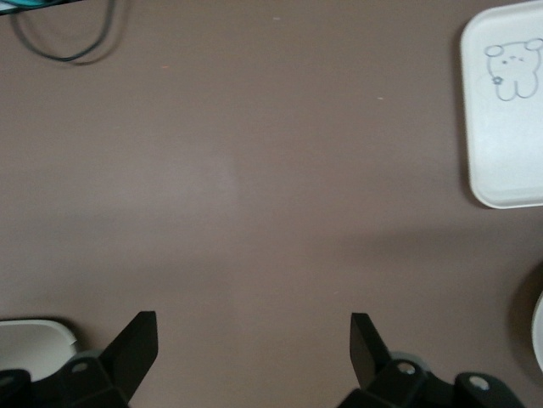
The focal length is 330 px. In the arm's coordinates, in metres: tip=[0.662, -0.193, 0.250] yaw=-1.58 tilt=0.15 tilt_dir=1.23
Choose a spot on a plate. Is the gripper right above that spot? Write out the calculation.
Plate: pixel (502, 38)
Going straight down, the gripper lands at: (294, 247)
Gap right in the image: about 0.239 m
Gap up in the image: about 0.236 m
Image right, in the arm's axes = (cos(yaw), sin(yaw)) = (cos(-1.58), sin(-1.58)) = (-0.009, -1.000)
Image up, in the arm's axes = (-sin(yaw), cos(yaw)) = (1.000, -0.009)
Move = gap right * image right + gap up * image up = 0.239 * (-0.009, -1.000) + 0.236 * (1.000, -0.009) = (0.234, -0.241) m
Goal = tip + move = (0.662, -0.193) + (0.234, -0.241) = (0.896, -0.434) m
Length of the move = sqrt(0.234^2 + (-0.241)^2) = 0.336 m
Lined up (within 0.02 m)? 0.336 >= 0.02, so no
